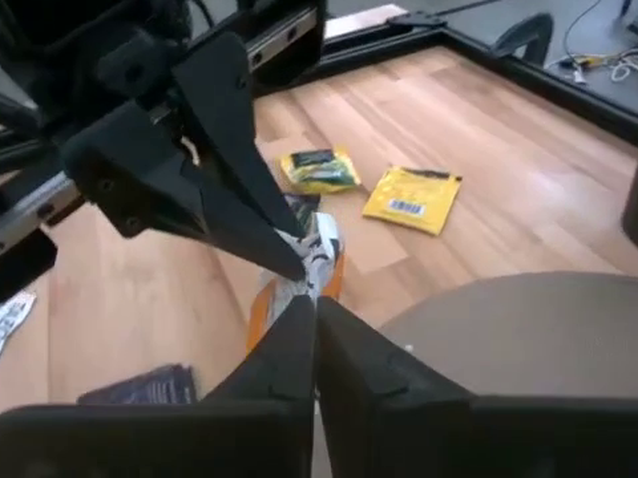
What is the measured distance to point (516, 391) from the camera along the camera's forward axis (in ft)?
0.864

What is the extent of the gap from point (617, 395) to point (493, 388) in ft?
0.215

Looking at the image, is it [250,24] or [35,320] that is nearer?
[250,24]

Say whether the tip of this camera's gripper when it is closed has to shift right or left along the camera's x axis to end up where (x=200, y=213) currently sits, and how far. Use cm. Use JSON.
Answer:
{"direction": "left", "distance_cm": 3.7}

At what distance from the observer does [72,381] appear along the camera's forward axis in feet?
0.894

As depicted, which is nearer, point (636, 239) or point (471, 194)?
point (636, 239)

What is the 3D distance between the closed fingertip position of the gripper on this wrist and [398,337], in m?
0.194

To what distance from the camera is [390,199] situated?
0.381 meters

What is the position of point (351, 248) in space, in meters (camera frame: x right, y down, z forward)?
(0.025, 0.008, 0.349)

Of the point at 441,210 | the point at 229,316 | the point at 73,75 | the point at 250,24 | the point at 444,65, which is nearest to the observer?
the point at 73,75

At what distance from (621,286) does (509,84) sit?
0.296 meters

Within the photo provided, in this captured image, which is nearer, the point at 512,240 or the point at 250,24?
the point at 250,24

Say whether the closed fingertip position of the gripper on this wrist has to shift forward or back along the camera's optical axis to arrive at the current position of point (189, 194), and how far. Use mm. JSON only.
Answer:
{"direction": "forward", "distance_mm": 25}

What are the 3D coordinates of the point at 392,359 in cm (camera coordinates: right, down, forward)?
(1.2, 2.0, 7.3)

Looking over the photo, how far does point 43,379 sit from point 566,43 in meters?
2.898

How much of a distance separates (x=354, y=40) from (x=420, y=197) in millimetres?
334

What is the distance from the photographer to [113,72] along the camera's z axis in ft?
0.449

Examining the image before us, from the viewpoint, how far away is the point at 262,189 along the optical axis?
143mm

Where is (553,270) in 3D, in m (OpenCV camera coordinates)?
(0.167, 0.022, 0.327)

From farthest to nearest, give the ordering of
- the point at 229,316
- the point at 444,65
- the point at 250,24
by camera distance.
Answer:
the point at 444,65
the point at 229,316
the point at 250,24

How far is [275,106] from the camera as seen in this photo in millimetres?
516

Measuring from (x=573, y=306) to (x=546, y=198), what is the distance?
11.2 cm

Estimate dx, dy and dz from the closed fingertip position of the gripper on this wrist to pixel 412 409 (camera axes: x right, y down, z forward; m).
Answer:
(0.013, 0.003, -0.053)

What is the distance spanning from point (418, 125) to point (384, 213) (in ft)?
0.488

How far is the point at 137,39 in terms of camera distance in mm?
139

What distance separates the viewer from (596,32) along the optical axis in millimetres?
2520

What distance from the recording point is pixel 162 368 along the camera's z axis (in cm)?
27.3
